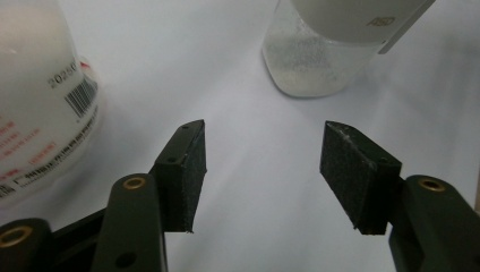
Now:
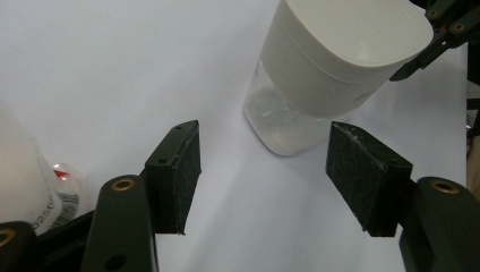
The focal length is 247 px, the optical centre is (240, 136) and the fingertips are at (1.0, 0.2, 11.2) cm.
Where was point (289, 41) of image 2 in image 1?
out of view
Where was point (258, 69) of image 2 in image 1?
[279, 4]
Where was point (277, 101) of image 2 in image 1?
[298, 42]
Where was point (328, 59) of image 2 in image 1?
out of view
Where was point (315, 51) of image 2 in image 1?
out of view
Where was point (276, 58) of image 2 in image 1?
out of view
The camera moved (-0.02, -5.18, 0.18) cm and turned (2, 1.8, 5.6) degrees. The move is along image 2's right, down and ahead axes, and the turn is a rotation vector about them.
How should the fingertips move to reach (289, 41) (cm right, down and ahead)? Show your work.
In image 1: out of view, so can't triangulate
Depth by eye ≈ 14.2 cm
Right of the camera = (x − centre x) × depth / focal length = (289 − 240) × 14.2 / 247 = 2.8 cm
Down from the camera = (y − centre y) × depth / focal length = (41 − 136) × 14.2 / 247 = -5.5 cm
From the fingertips = (right, down, depth) − fingertips = (2.8, -5.5, 14.2) − (1.0, 0.2, 11.2) = (1.8, -5.7, 3.0) cm
Would the fingertips close on that exact spot? no
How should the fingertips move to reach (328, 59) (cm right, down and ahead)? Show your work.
In image 1: out of view, so can't triangulate
Depth by eye ≈ 13.5 cm
Right of the camera = (x − centre x) × depth / focal length = (328 − 240) × 13.5 / 247 = 4.8 cm
Down from the camera = (y − centre y) × depth / focal length = (59 − 136) × 13.5 / 247 = -4.2 cm
From the fingertips = (right, down, depth) − fingertips = (4.8, -4.2, 13.5) − (1.0, 0.2, 11.2) = (3.8, -4.4, 2.3) cm
Would the fingertips close on that exact spot? no
